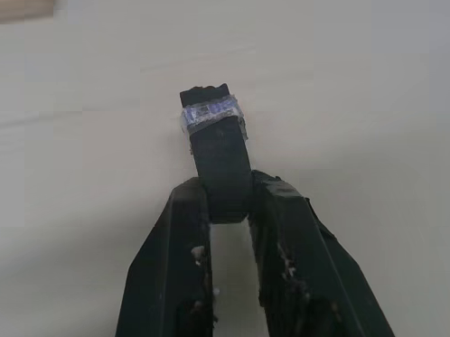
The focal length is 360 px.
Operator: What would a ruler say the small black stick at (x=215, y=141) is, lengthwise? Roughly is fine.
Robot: Somewhere around 4 centimeters.
